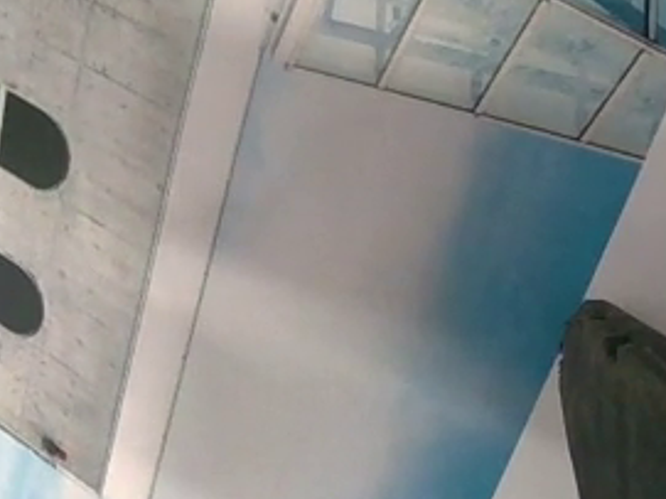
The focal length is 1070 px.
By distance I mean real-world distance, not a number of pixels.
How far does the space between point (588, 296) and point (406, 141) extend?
36 millimetres

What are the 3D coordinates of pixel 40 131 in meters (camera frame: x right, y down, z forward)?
(-0.056, -0.023, 0.203)

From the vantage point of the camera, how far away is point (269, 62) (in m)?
0.171

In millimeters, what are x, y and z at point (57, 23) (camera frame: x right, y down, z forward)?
(-50, -41, 192)

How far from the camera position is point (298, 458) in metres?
0.194

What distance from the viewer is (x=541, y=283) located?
0.159 m

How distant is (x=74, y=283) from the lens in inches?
8.31

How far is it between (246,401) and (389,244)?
4.6 centimetres

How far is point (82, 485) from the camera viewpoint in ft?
0.751

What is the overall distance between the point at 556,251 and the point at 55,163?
3.92 inches

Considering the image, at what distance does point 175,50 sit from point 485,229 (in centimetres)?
6.2

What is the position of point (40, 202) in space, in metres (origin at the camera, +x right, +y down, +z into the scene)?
(-0.058, -0.009, 0.209)

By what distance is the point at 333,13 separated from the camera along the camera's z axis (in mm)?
162

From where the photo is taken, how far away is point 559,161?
0.152 meters

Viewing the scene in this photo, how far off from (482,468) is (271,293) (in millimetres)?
46

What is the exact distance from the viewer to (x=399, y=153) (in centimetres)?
16.4

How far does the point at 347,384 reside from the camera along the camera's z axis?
183mm

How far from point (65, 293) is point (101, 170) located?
30 mm
